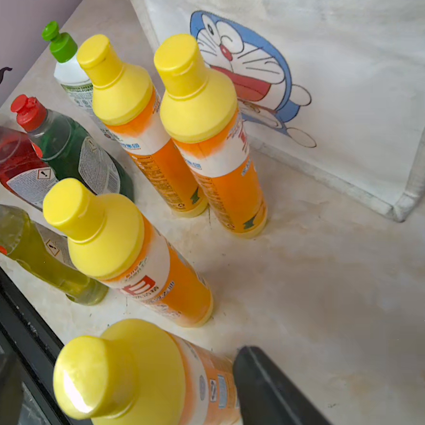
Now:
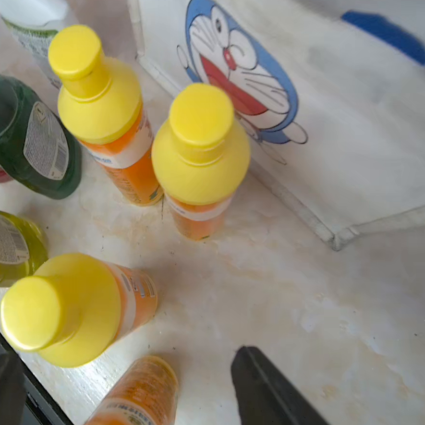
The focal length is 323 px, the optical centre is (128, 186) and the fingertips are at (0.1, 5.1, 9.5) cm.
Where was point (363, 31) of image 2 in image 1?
out of view
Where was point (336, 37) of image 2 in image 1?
out of view
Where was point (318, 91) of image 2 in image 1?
[290, 39]
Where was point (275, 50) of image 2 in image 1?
[247, 20]
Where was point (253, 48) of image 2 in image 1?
[235, 30]
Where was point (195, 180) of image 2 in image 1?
[191, 114]
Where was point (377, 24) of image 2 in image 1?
out of view
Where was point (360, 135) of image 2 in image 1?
[341, 64]
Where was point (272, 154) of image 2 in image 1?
[300, 140]
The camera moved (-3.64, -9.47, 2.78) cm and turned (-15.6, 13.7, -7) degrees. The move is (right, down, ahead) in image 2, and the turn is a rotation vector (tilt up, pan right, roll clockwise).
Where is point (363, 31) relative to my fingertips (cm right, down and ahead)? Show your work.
Same point in image 1: out of view, so can't triangulate
Estimated depth ≈ 14.1 cm
Right of the camera ≈ 10.3 cm
Down from the camera ≈ -6.3 cm
Offset = (right, down, depth) - fingertips = (10.3, -6.3, 14.1) - (0.1, 5.1, 9.5) = (10.2, -11.4, 4.6) cm
Between the fingers? no
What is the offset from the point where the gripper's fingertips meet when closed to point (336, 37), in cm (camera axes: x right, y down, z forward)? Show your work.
Same point in image 1: out of view, so can't triangulate
Estimated depth ≈ 15.0 cm
Right of the camera ≈ 9.7 cm
Down from the camera ≈ -6.4 cm
Offset = (right, down, depth) - fingertips = (9.7, -6.4, 15.0) - (0.1, 5.1, 9.5) = (9.6, -11.5, 5.5) cm
Between the fingers? no
